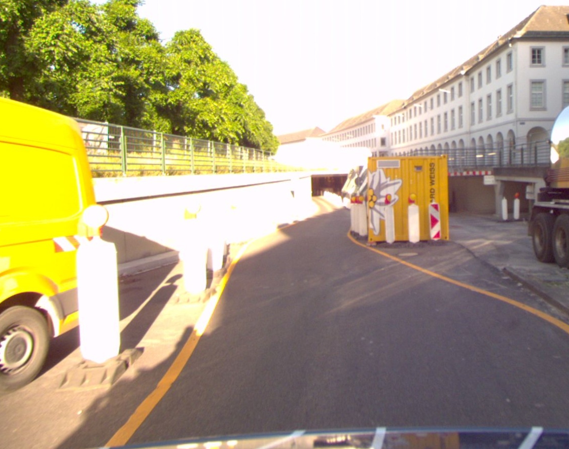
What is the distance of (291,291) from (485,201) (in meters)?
28.3

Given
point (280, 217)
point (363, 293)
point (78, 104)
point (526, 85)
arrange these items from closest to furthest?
point (363, 293), point (280, 217), point (78, 104), point (526, 85)

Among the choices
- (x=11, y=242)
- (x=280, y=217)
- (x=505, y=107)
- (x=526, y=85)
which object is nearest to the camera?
(x=11, y=242)

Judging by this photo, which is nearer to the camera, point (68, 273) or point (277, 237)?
point (68, 273)

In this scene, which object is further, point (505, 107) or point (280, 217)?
point (505, 107)

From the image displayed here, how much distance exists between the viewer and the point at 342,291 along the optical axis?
26.1 feet

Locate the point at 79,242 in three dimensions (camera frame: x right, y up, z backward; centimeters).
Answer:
(-170, -15, -457)

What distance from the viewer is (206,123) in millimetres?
32410

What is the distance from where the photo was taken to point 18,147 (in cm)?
468

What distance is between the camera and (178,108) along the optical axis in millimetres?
33054

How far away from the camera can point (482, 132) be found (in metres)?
47.4

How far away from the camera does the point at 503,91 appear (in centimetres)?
4049

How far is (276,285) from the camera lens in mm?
9022

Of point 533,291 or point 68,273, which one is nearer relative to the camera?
point 68,273

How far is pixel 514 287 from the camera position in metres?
6.95

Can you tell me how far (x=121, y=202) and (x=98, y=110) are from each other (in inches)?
930

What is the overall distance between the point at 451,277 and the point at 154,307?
519 centimetres

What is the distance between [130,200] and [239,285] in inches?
160

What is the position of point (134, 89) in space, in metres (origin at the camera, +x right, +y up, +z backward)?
(-7.39, 7.08, -26.02)

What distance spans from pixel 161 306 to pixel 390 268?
466 centimetres

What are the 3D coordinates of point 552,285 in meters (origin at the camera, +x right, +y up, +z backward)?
(4.32, -1.01, -6.75)

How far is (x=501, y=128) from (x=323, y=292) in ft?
134

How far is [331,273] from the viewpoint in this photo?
9847 mm
